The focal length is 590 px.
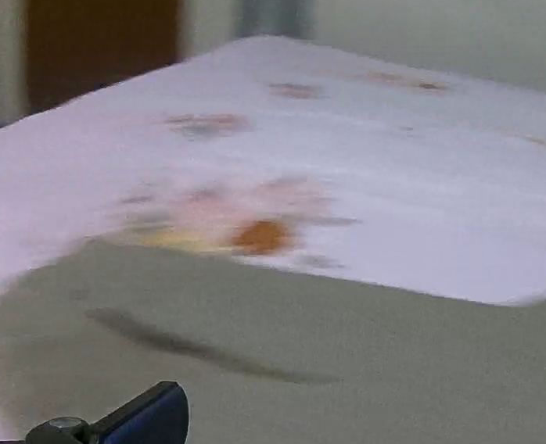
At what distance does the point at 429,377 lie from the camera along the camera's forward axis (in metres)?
0.283

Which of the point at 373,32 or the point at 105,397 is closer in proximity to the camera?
the point at 105,397

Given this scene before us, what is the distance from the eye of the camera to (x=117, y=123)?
0.715 meters

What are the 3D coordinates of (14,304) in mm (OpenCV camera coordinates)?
(-144, 43, 298)

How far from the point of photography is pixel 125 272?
334 mm

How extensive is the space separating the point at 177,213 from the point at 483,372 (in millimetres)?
302

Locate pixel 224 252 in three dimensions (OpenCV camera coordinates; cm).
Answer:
(-3.7, 2.3, 44.7)

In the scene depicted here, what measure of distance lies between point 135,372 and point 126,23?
77.53 inches

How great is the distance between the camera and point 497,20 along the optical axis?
158.5cm

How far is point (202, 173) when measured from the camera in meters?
0.587

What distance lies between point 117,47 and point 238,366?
1.995 m

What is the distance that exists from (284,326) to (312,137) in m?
0.428

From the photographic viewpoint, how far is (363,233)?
0.483 m

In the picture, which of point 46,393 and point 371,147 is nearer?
point 46,393

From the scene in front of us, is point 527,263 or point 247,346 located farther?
point 527,263

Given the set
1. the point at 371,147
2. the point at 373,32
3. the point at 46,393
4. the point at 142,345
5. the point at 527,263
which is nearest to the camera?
the point at 46,393

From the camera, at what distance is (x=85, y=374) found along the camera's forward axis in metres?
0.275

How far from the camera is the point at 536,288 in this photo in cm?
39.4

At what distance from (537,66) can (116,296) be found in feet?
5.308

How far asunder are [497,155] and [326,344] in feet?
1.570

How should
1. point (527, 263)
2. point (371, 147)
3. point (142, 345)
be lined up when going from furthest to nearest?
point (371, 147) > point (527, 263) > point (142, 345)

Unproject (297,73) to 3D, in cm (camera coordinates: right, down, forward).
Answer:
(4.1, -28.2, 108.7)

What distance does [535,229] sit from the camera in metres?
0.489
